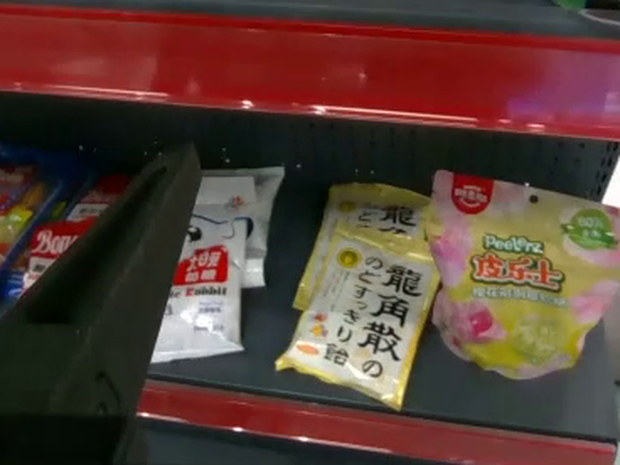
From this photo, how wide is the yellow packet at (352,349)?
Roughly 11.9 centimeters.

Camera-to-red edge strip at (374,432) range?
55.3 centimeters or so.

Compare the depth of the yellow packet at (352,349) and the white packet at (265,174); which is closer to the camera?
The yellow packet is nearer.

